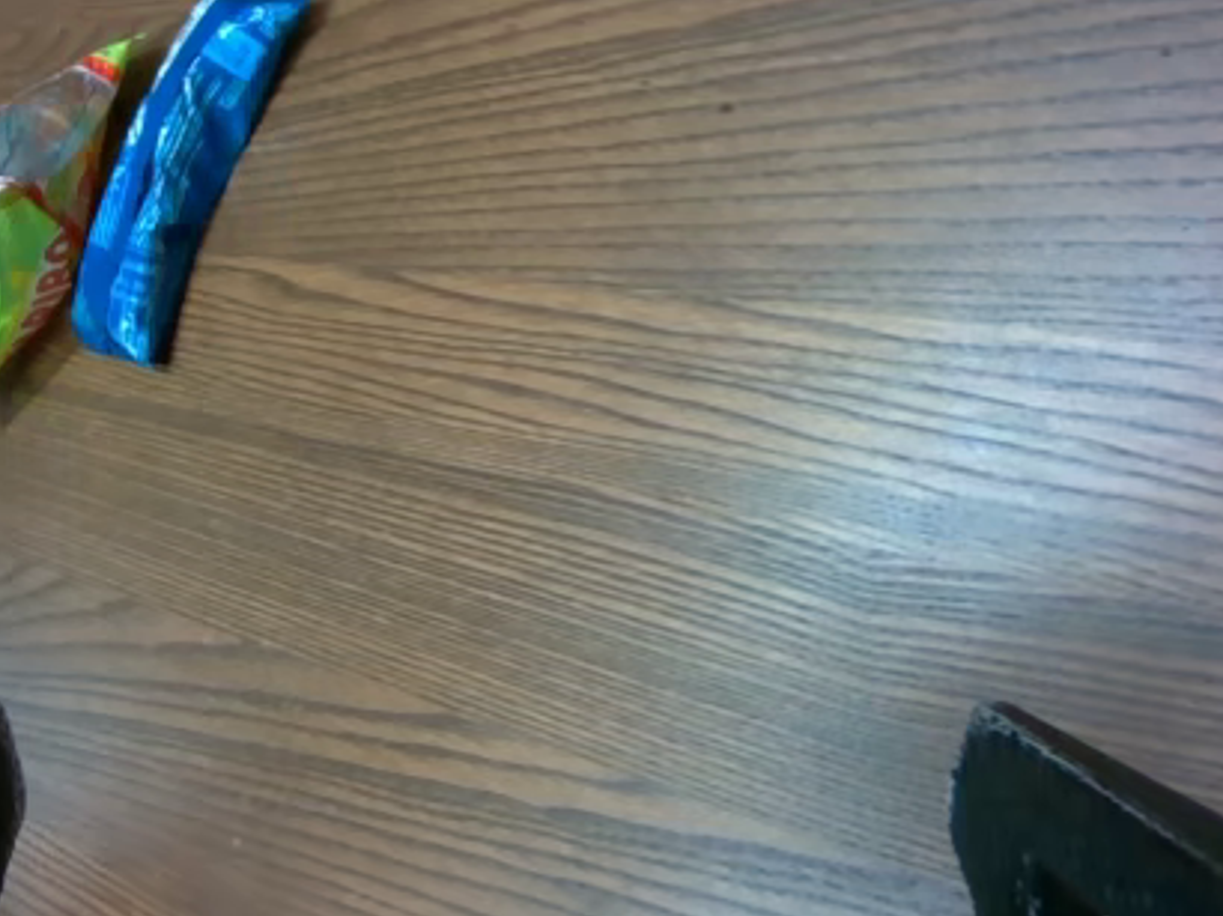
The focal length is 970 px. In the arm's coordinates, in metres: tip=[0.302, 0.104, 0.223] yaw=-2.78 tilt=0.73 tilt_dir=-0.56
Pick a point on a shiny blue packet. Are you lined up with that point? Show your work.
Shiny blue packet: at (201, 108)
Going straight down, the gripper lands at: (837, 601)
Offset right in the image: about -0.256 m
Offset up in the image: about 0.204 m
Image right, in the arm's axes = (cos(yaw), sin(yaw)) = (cos(-2.78), sin(-2.78)) = (-0.935, -0.354)
Image up, in the arm's axes = (-sin(yaw), cos(yaw)) = (0.354, -0.935)
Move = offset right * image right + offset up * image up = -0.256 * (-0.935, -0.354) + 0.204 * (0.354, -0.935) = (0.312, -0.100) m
Goal = tip + move = (0.302, 0.104) + (0.312, -0.100) = (0.614, 0.004) m
Length of the move = sqrt(0.312^2 + (-0.100)^2) = 0.328 m
Lined up (within 0.02 m)? 0.328 >= 0.02, so no
